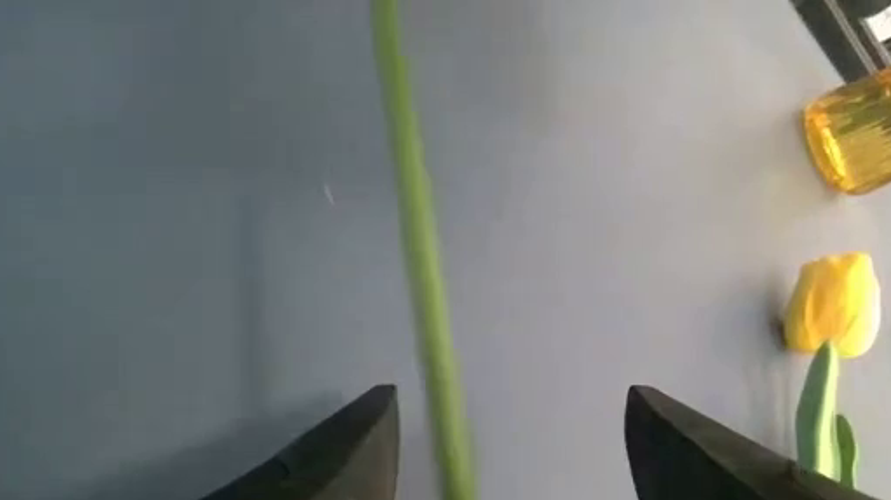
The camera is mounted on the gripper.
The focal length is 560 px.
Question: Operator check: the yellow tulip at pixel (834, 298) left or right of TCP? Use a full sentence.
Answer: With respect to the fingers, the yellow tulip at pixel (834, 298) is located on the right.

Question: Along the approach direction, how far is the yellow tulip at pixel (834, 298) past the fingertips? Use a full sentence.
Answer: Projected onto the approach axis, the distance from the fingertips to the yellow tulip at pixel (834, 298) comes to 12.6 centimetres.

